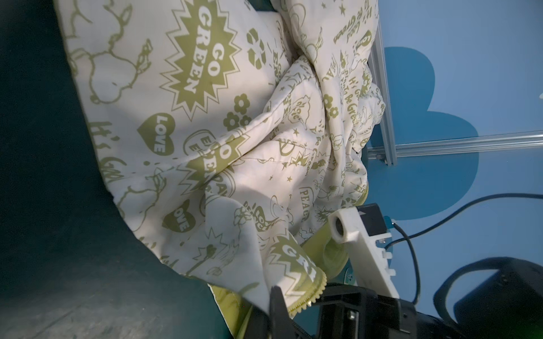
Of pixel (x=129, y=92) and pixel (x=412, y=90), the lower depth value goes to pixel (x=129, y=92).
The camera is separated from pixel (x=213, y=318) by 18.7 cm.
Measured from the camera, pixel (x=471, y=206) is 57.6 cm away.
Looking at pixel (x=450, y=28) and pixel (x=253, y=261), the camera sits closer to pixel (x=253, y=261).
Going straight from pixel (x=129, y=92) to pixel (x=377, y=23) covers 35.4 cm.
